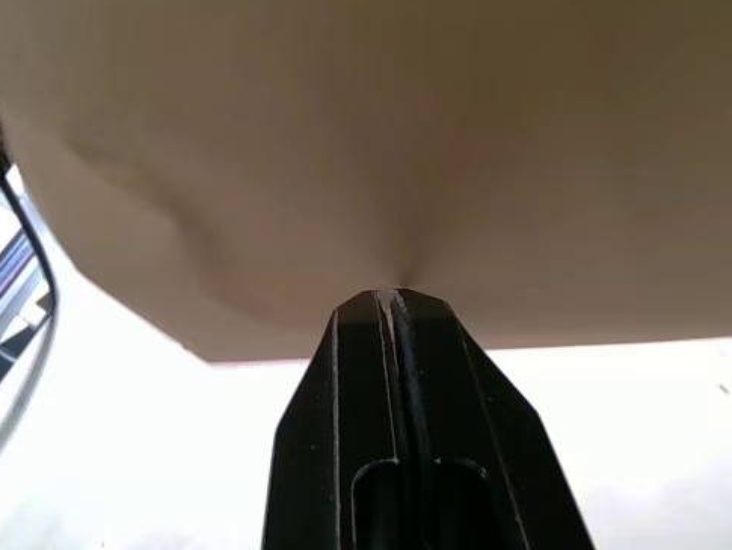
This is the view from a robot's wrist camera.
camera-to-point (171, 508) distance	0.272 metres
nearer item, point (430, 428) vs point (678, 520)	Point (430, 428)
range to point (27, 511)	0.354 metres
